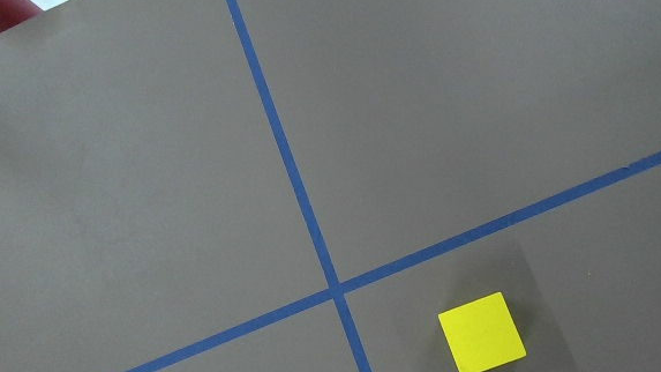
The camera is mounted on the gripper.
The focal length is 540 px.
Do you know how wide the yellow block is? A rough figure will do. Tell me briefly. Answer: Just about 5 cm.
